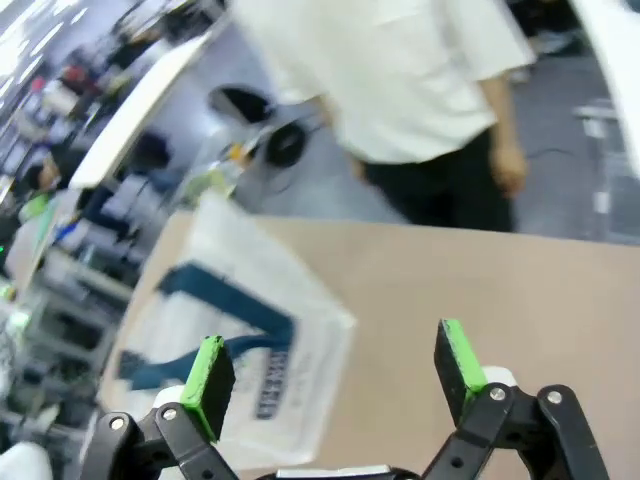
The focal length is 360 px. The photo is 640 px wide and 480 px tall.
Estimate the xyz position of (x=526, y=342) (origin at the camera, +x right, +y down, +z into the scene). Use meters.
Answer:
(0.285, 0.131, 0.434)

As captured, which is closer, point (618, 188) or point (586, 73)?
point (618, 188)

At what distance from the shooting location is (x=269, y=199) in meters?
2.164

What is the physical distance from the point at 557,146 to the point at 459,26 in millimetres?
1341

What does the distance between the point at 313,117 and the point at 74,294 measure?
215.0cm

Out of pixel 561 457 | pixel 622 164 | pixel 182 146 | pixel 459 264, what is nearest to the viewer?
pixel 561 457

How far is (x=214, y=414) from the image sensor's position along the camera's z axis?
0.350 ft

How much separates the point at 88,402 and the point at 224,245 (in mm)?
2846

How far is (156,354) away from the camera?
34.7 cm

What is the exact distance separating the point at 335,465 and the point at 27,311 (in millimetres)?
2469

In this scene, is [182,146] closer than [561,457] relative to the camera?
No

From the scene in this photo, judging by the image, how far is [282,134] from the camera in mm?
2412

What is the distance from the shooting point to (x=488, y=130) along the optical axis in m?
0.663

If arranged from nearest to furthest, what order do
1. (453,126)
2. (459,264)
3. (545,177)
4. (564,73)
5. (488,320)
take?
(488,320)
(459,264)
(453,126)
(545,177)
(564,73)

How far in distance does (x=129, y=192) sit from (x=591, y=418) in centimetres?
298.2

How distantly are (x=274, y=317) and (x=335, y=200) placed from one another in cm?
148.7

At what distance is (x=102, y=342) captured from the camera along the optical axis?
247.6 cm

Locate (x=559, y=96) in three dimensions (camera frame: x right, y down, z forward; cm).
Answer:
(133.5, -84.5, 158.7)

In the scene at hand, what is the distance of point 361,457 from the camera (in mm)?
465

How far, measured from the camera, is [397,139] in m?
0.677

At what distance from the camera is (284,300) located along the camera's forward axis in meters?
0.493

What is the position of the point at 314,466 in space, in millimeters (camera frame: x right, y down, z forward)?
(-10, 338, 488)
